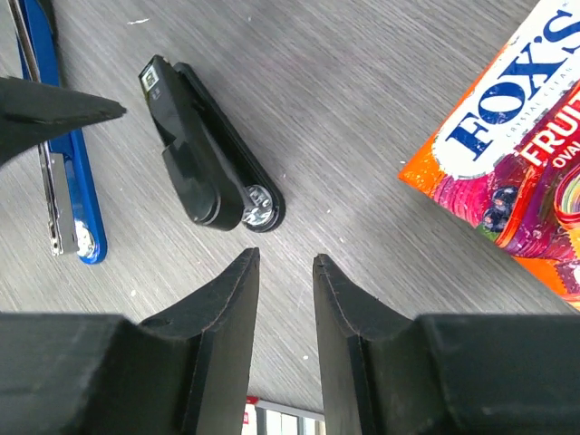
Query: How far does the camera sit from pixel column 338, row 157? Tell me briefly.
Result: Pixel column 338, row 157 lies at roughly 23.9 centimetres from the camera.
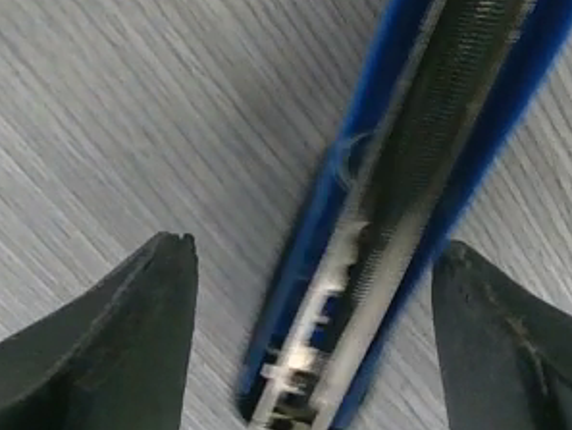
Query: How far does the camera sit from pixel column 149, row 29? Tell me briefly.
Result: Pixel column 149, row 29 lies at roughly 14.0 centimetres from the camera.
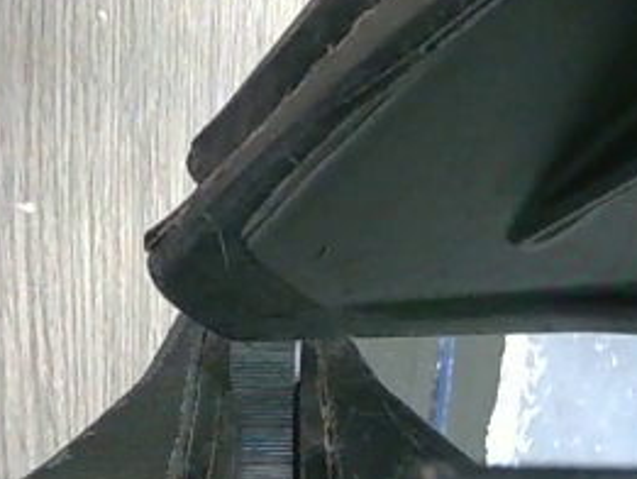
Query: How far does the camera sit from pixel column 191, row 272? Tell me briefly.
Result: Pixel column 191, row 272 lies at roughly 9.5 centimetres from the camera.
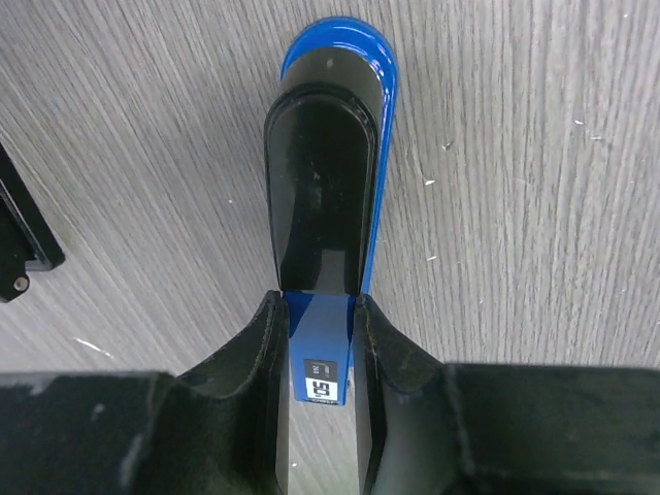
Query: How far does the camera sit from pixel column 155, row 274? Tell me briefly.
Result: Pixel column 155, row 274 lies at roughly 19.5 centimetres from the camera.
